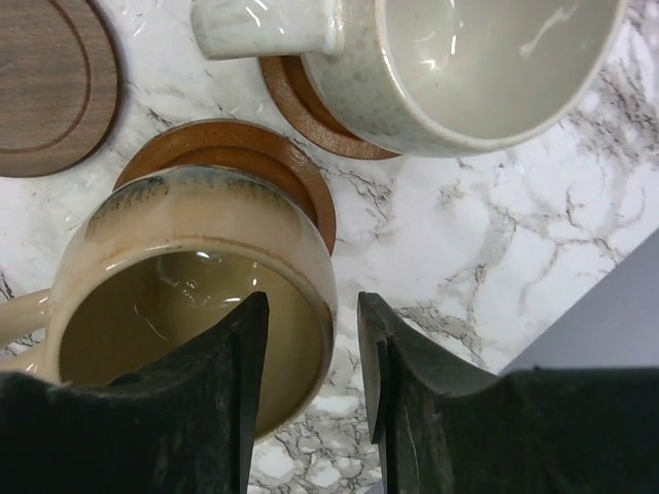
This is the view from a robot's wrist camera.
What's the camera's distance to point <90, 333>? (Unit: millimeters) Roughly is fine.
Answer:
132 mm
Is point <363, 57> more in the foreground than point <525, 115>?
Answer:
Yep
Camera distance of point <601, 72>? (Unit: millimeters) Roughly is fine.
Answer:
225 mm
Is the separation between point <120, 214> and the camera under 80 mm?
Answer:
Nope
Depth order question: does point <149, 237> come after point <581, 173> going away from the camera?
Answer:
Nope
